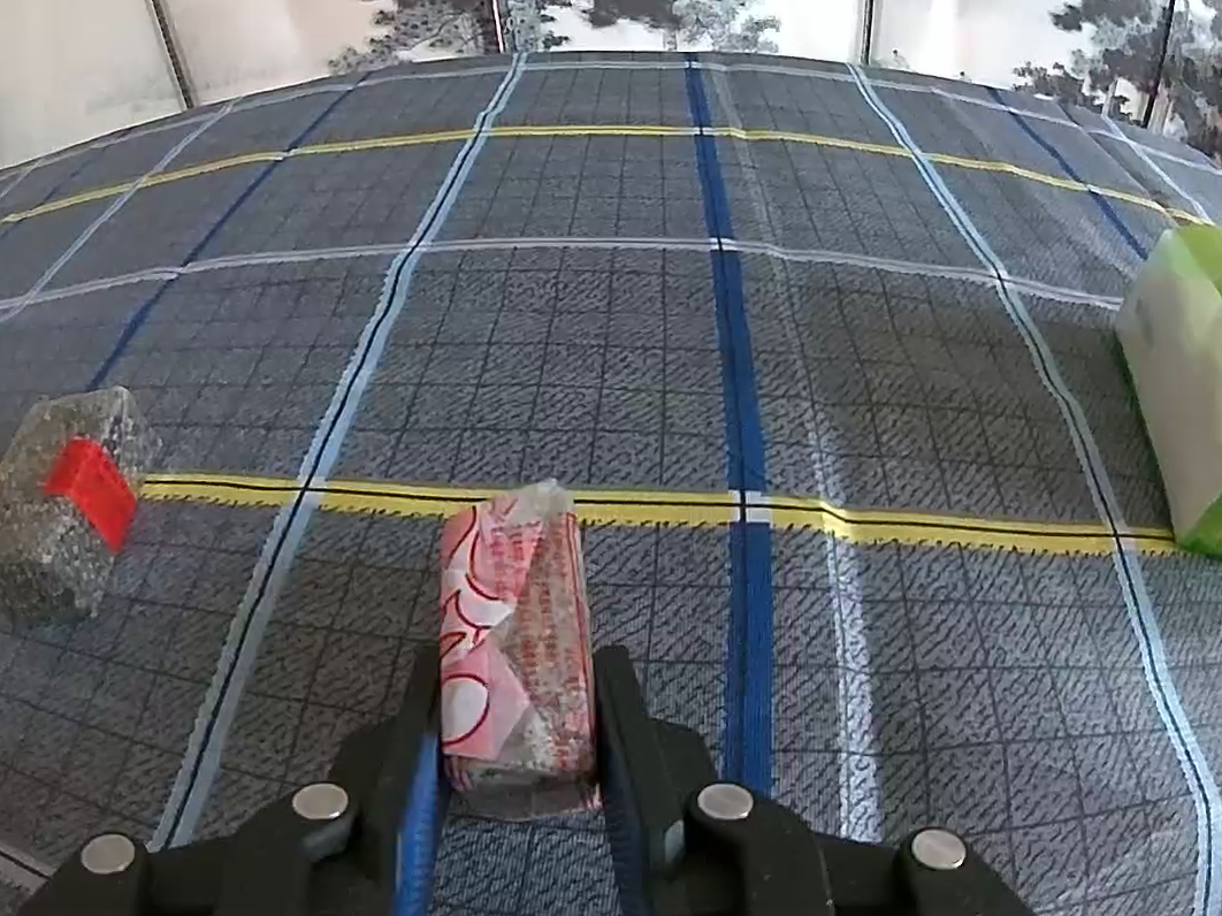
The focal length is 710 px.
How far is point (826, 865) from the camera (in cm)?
6.7
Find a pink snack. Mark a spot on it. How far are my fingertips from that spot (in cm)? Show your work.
Where the fingertips would meet: pixel (523, 674), depth ≈ 12.9 cm
Pink snack: pixel (516, 605), depth ≈ 10.6 cm
Forward = object depth − fingertip depth = 10.6 − 12.9 = -2.3 cm
Right of the fingertips ≈ -0.1 cm
Down from the fingertips ≈ -1.7 cm
Total distance = √(forward² + right² + down²) = √((-2.3)² + (-0.1)² + (-1.7)²) = 2.9 cm
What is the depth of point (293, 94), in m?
0.41
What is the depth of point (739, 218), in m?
0.23
